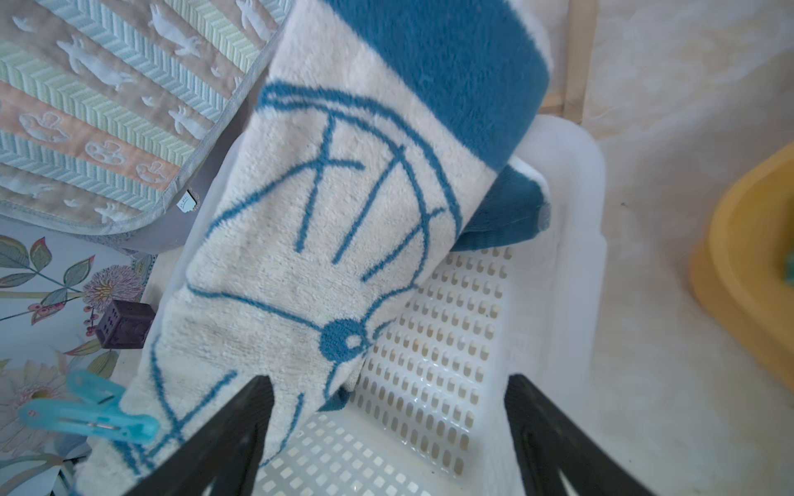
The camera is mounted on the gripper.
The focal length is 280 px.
Estimate the straight-line distance from the gripper tips to the white basket at pixel <503, 312>.
0.165 m.
How much farther forward along the approach axis is the cartoon towel at pixel <401, 97> than the fingertips?
0.076 m.
Which way is the cartoon towel at pixel <401, 97> from the fingertips, left or right, and how far?
0.005 m to the right.
